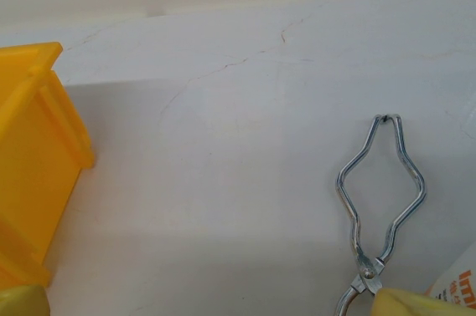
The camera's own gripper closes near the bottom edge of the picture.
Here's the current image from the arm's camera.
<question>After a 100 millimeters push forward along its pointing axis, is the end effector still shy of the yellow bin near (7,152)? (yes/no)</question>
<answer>No.</answer>
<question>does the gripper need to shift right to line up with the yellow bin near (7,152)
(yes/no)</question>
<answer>No.</answer>
